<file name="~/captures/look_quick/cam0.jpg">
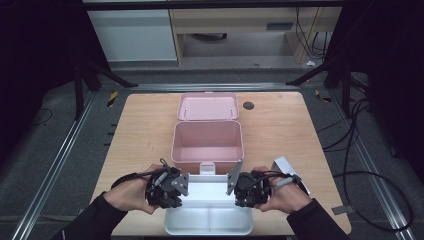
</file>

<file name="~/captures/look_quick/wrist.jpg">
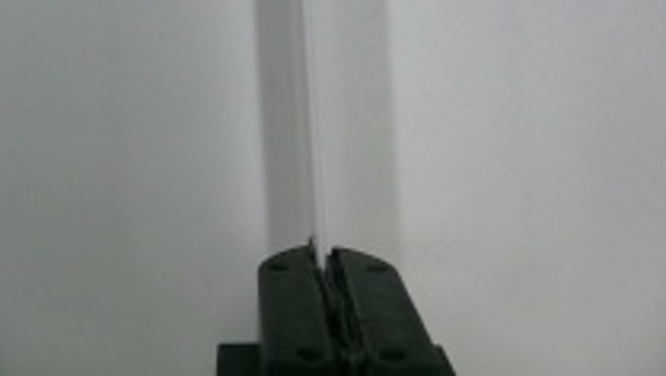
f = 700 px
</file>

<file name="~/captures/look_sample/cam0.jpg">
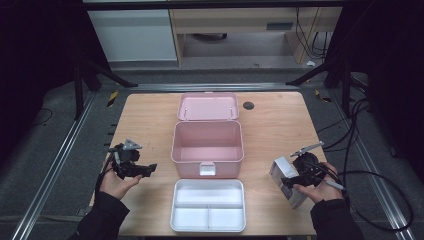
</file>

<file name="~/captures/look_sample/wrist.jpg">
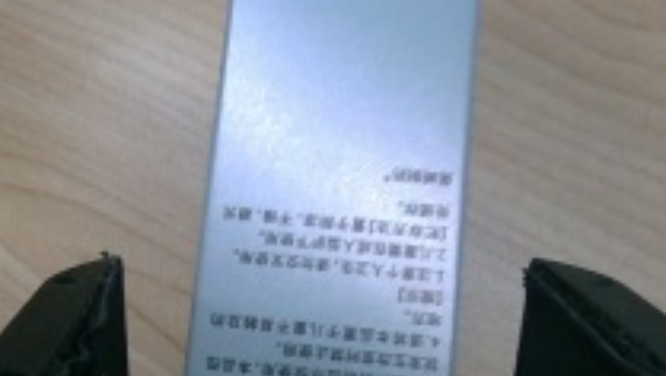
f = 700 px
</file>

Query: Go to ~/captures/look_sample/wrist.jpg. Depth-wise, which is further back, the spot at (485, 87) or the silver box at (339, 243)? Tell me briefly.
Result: The spot at (485, 87) is deeper.
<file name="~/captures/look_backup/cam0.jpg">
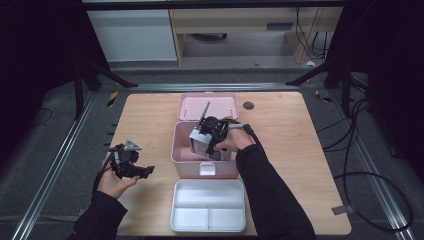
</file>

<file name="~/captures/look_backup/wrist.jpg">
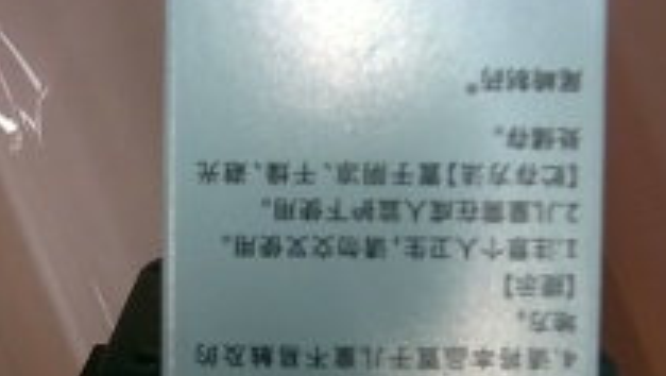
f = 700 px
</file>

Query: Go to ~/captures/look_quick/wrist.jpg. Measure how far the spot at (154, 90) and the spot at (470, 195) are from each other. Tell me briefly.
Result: Best guess: 9.8 cm.
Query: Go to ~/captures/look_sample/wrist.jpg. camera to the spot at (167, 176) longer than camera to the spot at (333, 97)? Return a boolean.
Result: true
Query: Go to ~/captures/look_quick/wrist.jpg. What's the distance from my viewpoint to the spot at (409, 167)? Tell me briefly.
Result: That's 20.8 cm.
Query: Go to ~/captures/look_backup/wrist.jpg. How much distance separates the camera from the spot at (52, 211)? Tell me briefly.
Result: The camera is 18.2 cm from the spot at (52, 211).
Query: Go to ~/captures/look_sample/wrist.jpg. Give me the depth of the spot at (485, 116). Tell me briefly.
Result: Estimated at 19.3 cm.
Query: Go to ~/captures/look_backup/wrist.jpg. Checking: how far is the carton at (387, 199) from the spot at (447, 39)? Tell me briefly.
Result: About 1.6 cm, straight-line.
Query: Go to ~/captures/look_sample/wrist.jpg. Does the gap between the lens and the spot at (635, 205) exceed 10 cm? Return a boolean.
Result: true
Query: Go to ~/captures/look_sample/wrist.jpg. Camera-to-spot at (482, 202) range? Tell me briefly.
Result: About 18.7 cm from the camera.
